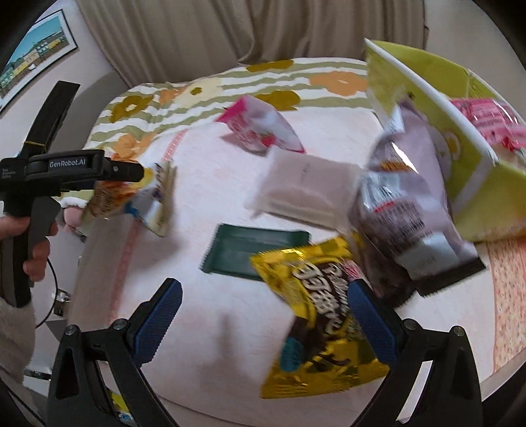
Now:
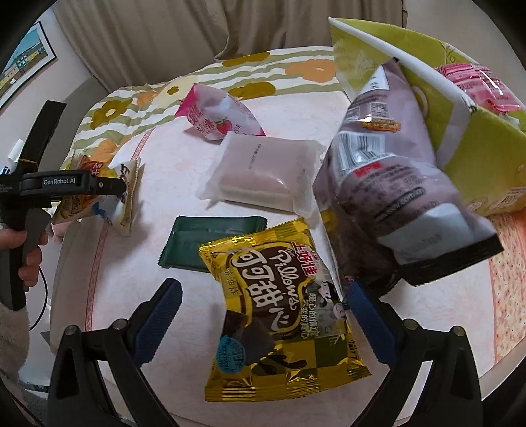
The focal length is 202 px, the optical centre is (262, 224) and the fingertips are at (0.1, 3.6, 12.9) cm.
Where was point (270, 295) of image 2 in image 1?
[329, 303]
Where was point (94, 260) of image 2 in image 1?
[121, 258]
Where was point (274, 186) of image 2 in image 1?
[321, 205]
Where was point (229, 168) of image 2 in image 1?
[279, 183]
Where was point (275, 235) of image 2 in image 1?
[320, 249]
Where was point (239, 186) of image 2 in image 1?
[289, 201]
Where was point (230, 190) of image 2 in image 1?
[279, 204]
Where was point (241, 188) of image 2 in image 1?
[290, 203]
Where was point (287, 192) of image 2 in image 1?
[333, 211]
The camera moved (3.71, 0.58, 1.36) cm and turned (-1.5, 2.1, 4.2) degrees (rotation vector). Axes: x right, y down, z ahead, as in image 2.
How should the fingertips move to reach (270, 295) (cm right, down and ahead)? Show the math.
Same point in image 1: (329, 303)
Lens distortion: too large to triangulate
Depth ≈ 11.0 cm
Right of the camera = (x - centre x) · depth / focal length = (270 - 262) · 11.0 / 202 = 0.4 cm
Down from the camera = (y - centre y) · depth / focal length = (295 - 224) · 11.0 / 202 = 3.9 cm
From the fingertips = (right, down, depth) - fingertips = (0.4, 3.9, 11.0) - (0.1, 3.6, 12.9) = (0.3, 0.3, -1.9) cm
Between the fingers? yes
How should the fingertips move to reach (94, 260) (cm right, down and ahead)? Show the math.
Same point in image 1: (121, 258)
Lens distortion: too large to triangulate
Depth ≈ 20.5 cm
Right of the camera ≈ -23.5 cm
Down from the camera ≈ 5.0 cm
From the fingertips = (right, down, depth) - fingertips = (-23.5, 5.0, 20.5) - (0.1, 3.6, 12.9) = (-23.6, 1.4, 7.6) cm
Between the fingers? no
